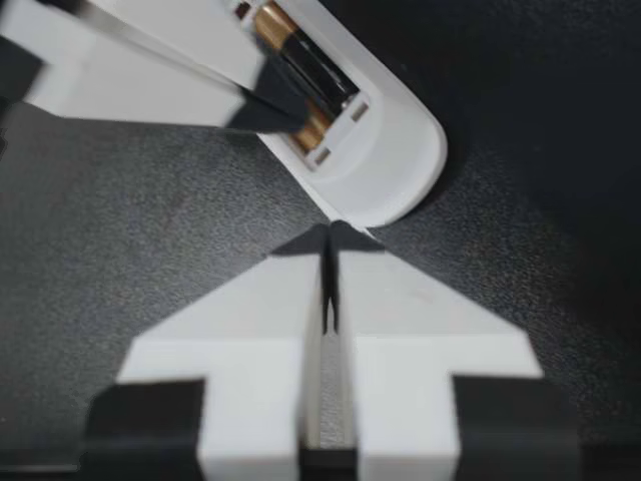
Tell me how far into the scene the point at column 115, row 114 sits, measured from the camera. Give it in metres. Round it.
0.15 metres
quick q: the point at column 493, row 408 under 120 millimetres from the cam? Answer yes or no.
Yes
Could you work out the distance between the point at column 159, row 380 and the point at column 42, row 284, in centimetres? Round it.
29 centimetres
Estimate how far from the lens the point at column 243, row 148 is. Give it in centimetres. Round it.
26 centimetres
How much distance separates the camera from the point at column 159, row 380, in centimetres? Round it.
6 centimetres
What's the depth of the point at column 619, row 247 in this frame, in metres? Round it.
0.19 metres
